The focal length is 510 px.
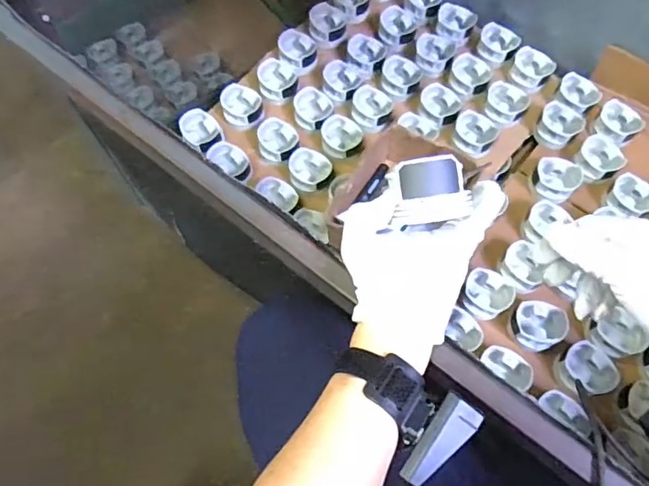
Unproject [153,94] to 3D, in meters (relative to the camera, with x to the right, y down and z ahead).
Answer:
(-0.430, -0.374, 1.282)

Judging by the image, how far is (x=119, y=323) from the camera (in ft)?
3.646

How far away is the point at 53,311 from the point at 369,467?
0.969m

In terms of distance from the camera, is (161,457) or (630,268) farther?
(161,457)

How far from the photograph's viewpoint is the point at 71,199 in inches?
47.40

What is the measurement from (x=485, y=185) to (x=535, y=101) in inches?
25.09

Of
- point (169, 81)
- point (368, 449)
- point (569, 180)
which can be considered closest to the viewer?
point (368, 449)

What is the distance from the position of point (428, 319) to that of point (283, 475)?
0.526 feet

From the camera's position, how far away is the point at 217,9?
1.337m

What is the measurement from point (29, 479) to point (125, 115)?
86.1 cm

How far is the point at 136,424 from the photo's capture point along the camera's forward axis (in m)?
1.079

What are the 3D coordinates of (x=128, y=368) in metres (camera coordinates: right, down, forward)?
(-0.425, 0.273, 1.104)

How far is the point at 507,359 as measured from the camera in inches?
29.83

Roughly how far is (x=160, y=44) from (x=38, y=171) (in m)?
0.445

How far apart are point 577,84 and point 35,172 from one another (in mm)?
1226

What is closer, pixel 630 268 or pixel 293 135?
pixel 630 268

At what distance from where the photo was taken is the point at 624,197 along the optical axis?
2.817 ft

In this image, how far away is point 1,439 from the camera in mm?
1014

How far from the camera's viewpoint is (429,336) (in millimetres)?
389

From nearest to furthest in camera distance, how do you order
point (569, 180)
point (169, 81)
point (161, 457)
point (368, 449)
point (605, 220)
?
point (368, 449) < point (605, 220) < point (569, 180) < point (161, 457) < point (169, 81)

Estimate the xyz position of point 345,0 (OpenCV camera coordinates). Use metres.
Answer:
(0.043, -0.495, 1.041)

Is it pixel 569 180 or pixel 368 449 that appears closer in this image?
pixel 368 449

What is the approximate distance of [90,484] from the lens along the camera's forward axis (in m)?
1.025
